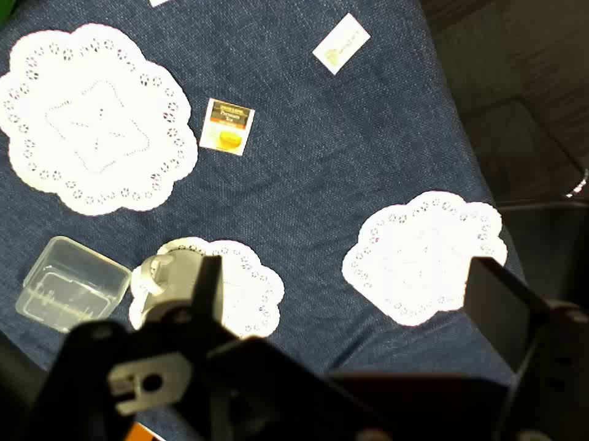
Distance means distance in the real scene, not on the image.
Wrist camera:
dist pixel (269, 155) to pixel (550, 226):
0.84m
depth of pixel (210, 359):
0.09m
pixel (431, 150) depth (from camera):
0.61m
